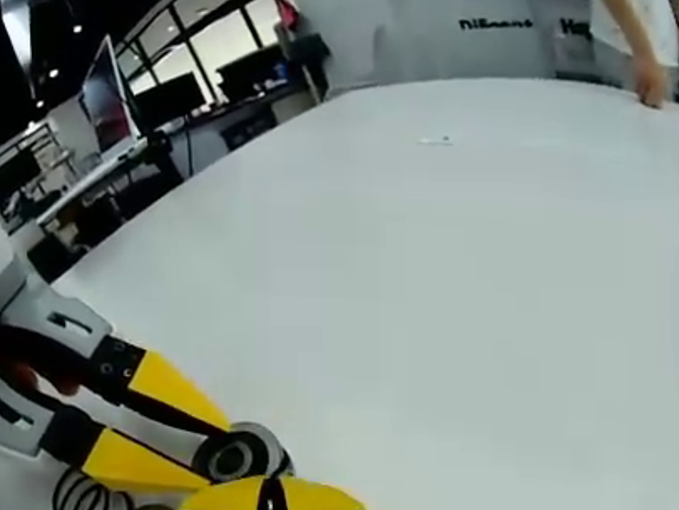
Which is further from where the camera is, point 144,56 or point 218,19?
point 144,56

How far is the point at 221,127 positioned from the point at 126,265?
172.1 centimetres

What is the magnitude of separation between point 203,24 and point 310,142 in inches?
144.52

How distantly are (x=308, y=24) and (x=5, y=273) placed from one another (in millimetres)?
2583

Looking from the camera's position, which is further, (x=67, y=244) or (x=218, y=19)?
(x=218, y=19)

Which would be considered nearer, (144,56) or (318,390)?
(318,390)

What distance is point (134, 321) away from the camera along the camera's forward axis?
0.26m

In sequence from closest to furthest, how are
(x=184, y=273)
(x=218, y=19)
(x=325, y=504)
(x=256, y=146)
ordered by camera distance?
1. (x=325, y=504)
2. (x=184, y=273)
3. (x=256, y=146)
4. (x=218, y=19)

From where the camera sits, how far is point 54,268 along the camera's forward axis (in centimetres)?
256.0

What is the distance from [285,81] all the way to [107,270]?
92.82 inches

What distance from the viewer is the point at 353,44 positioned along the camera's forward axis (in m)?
2.05

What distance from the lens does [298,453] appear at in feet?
0.44

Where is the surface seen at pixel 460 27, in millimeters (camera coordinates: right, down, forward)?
(763, -1331, 1680)

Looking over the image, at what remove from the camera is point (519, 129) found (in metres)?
0.41

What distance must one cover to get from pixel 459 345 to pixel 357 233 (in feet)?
0.46

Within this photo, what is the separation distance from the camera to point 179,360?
0.21 meters

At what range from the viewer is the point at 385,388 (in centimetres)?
15.5

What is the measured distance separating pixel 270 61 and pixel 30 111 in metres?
3.60

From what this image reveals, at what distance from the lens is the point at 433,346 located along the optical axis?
170 mm

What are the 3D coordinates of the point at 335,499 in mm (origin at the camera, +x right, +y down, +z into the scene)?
(2, 65, 80)

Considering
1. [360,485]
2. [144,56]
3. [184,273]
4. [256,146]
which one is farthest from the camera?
[144,56]

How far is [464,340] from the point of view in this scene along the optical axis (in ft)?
0.55

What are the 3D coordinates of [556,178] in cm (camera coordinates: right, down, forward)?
(20.5, -7.7, 28.4)
